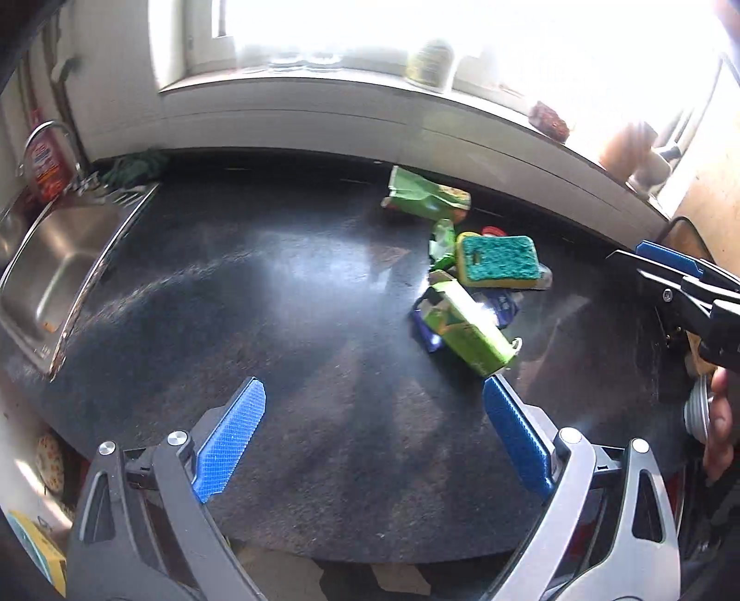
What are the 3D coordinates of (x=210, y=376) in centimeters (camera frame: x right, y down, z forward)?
(-16.4, 7.8, 25.0)

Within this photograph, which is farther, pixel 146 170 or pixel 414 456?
pixel 146 170

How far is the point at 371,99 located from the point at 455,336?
343 millimetres

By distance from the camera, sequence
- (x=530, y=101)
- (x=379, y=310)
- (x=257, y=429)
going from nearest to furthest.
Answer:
1. (x=257, y=429)
2. (x=379, y=310)
3. (x=530, y=101)

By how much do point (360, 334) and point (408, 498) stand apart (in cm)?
17.7

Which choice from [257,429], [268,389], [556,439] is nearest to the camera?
[556,439]

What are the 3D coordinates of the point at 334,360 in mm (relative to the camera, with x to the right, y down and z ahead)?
(-37, 61, 282)

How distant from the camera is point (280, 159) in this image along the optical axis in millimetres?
421

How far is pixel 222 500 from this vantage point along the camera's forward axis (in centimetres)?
18.7

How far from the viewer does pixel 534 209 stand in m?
0.435

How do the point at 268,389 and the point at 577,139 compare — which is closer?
the point at 268,389

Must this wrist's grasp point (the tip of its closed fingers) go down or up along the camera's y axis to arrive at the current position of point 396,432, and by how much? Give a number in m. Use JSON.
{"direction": "down", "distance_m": 0.092}

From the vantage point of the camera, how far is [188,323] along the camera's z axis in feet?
0.901

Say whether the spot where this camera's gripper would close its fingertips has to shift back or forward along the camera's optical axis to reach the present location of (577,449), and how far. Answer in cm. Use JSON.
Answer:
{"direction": "back", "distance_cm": 7.3}

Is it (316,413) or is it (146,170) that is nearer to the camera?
(316,413)

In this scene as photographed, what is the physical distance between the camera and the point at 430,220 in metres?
0.419

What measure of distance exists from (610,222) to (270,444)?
0.692 meters

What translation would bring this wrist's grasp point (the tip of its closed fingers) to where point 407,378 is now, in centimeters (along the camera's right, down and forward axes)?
(3.7, 4.6, 15.2)

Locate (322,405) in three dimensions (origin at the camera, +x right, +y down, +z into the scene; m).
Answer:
(-0.047, 0.100, 0.256)

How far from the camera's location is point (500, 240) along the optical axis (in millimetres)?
329

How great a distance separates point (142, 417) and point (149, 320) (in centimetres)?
11.8

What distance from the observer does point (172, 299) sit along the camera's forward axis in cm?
28.6

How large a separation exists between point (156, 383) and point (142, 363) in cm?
3.3

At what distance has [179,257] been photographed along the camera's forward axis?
319 millimetres

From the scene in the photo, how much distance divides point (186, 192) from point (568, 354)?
65.4 centimetres

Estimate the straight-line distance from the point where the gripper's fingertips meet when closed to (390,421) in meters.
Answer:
0.152

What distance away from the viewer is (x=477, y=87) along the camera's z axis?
35.5cm
